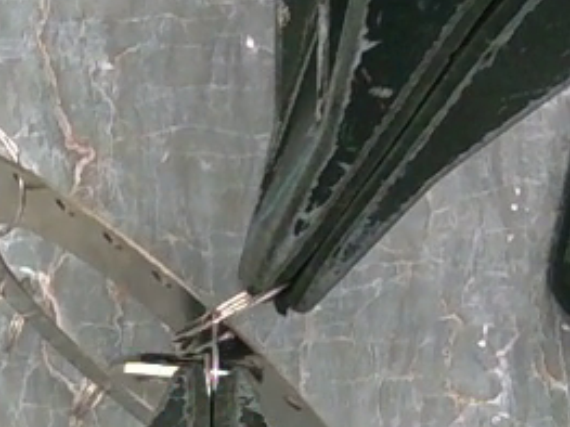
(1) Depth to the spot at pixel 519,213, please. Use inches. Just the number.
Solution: 15.9
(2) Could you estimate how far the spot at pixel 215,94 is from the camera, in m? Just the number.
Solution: 0.357
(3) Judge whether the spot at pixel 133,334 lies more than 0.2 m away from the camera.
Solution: Yes.
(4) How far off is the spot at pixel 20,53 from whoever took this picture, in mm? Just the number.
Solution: 329
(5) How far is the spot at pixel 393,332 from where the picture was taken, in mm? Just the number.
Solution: 369
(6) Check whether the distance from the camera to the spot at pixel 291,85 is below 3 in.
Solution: No.
